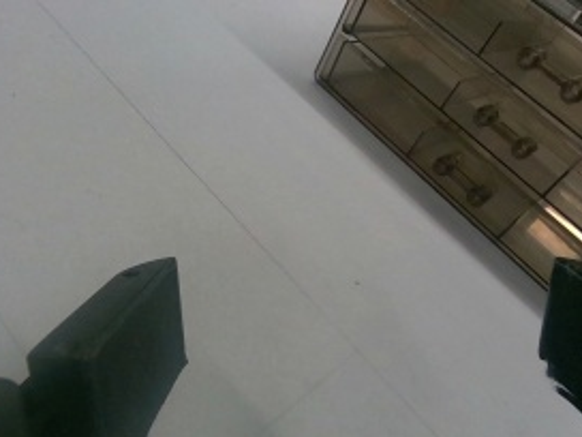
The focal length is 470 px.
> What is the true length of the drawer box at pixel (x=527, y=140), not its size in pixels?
About 68mm.
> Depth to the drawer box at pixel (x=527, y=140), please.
About 231mm.
